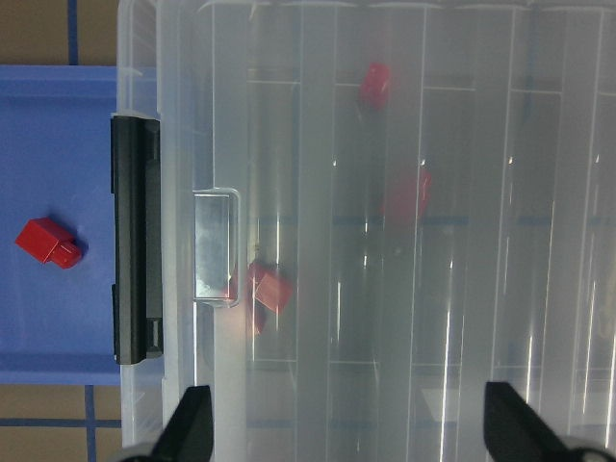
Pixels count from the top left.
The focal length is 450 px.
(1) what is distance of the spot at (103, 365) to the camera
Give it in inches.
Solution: 19.1 in
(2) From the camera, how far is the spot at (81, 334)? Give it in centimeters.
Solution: 49.3 cm
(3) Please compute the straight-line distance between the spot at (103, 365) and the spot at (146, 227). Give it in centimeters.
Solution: 24.9 cm
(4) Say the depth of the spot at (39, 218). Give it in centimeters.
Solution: 47.9 cm
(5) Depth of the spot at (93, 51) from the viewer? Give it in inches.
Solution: 18.2 in
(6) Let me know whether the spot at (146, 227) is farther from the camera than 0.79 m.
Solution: No
